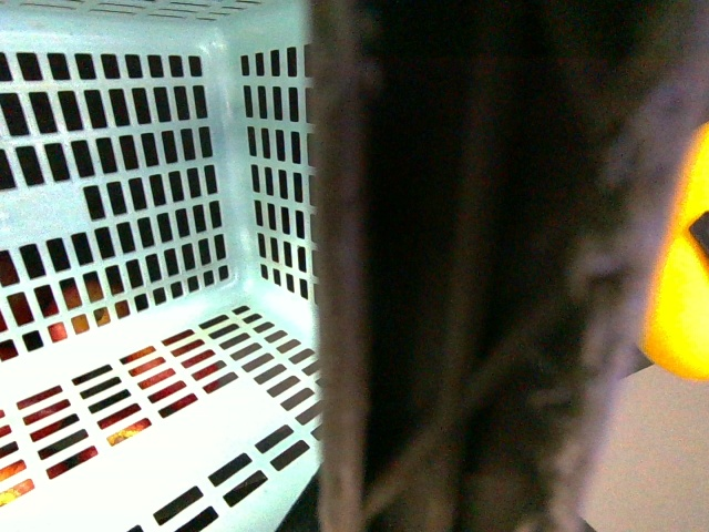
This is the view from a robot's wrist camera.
[request] Find the distance between the spot at pixel (60, 169) and the camera. (Unit: centimetres)
[reply] 24.8 cm.
[request] Does the spot at pixel (260, 44) fall at a range of less than 13 cm from the camera? Reply YES or NO.
[reply] NO.
[request] Next, the distance between the spot at pixel (204, 274) and the spot at pixel (287, 166). (Unit: centimetres)
[reply] 10.8 cm.
[request] If I drew a straight line from the spot at pixel (60, 169) to the spot at pixel (298, 184), how long would it be? (Unit: centimetres)
[reply] 13.5 cm.
[request] How far away from the viewer does the spot at pixel (298, 184) sit? (Unit: centimetres)
[reply] 28.1 cm.
[request] What's the camera depth reading for the spot at pixel (287, 166)? (Unit: centimetres)
[reply] 28.2 cm.
[request] The spot at pixel (204, 274) nearer to the lens than the spot at pixel (102, 67)? Reply YES or NO.
[reply] NO.
[request] What distance is the spot at pixel (125, 413) from the camera at? (Unit: centimetres)
[reply] 25.6 cm.
